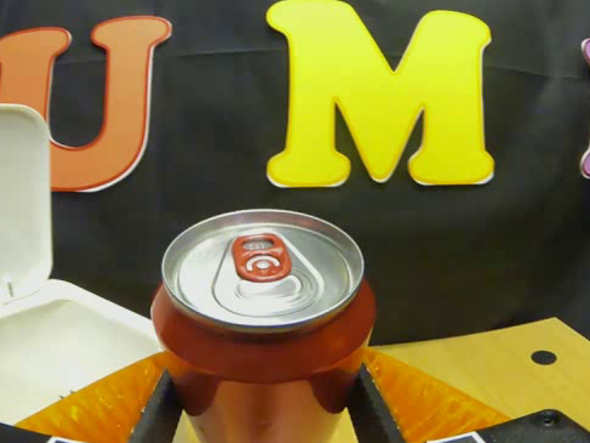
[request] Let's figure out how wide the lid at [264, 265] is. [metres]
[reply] 0.053 metres
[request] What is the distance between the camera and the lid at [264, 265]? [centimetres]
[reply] 10.2 centimetres
